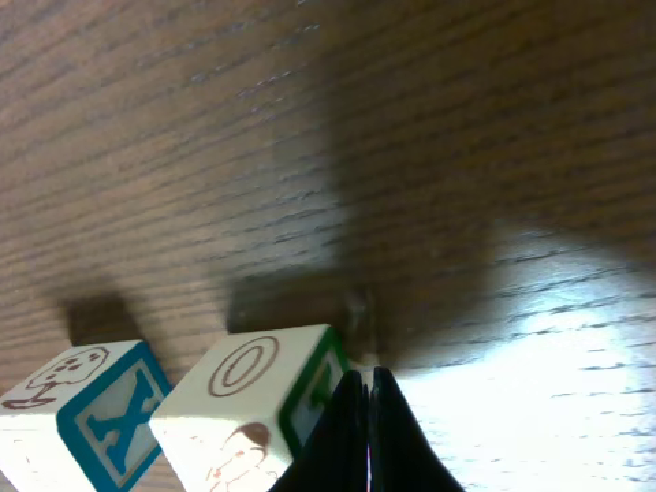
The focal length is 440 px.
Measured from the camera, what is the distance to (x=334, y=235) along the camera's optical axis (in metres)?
0.09

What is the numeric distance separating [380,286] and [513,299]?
27 millimetres

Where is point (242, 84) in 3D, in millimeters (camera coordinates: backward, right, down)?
(-86, -16, -31)

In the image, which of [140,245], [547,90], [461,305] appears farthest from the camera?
[140,245]

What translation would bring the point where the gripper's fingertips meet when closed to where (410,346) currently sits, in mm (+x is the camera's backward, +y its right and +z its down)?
(-2, 12, -12)

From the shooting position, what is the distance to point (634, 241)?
7.3 cm

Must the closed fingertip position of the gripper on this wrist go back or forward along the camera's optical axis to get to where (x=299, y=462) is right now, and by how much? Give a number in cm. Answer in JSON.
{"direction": "back", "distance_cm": 3.3}

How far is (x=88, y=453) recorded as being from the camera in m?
0.11

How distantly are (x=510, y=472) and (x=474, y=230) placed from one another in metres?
0.06

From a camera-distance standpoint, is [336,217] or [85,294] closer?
[336,217]

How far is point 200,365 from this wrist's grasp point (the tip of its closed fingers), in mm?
37

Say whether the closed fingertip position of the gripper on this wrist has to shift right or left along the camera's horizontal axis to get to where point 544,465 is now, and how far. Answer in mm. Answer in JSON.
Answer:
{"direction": "right", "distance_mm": 43}

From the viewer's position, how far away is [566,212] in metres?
0.07

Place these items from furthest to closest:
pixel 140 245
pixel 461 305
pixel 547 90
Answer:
1. pixel 140 245
2. pixel 461 305
3. pixel 547 90

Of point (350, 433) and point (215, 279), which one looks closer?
point (350, 433)

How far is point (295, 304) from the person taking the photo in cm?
10.3

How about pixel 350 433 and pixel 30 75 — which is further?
pixel 30 75

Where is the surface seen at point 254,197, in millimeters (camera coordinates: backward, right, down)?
(-95, -15, -10)

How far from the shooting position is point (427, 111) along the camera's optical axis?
3.00 inches

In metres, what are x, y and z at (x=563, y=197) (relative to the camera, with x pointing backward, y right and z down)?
(-0.074, 0.041, -0.008)

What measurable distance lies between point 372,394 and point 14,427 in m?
0.09

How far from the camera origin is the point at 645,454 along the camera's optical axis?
88 millimetres

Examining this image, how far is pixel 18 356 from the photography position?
15.1 centimetres

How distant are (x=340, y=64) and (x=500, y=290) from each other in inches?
2.05

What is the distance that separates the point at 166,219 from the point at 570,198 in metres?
0.09

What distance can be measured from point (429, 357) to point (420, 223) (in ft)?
0.10

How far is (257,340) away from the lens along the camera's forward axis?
10.4cm
